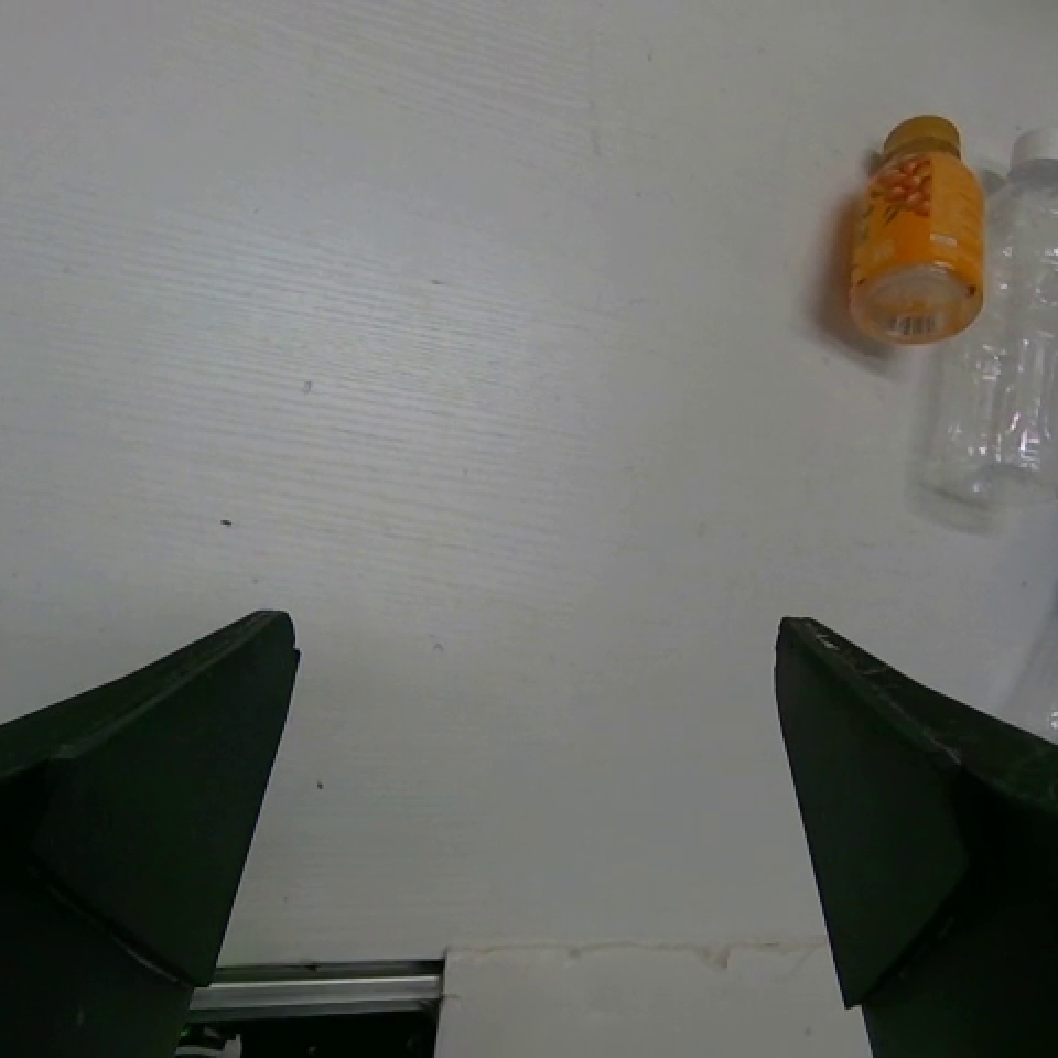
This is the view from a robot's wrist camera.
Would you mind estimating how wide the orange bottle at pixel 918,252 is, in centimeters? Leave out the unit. 5.7
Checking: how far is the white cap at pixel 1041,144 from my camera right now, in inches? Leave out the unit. 18.7
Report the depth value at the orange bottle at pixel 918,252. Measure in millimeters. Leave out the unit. 405
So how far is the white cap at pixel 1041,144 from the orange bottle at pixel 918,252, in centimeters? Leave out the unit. 14.7
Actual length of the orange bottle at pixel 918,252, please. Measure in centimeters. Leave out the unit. 12.2
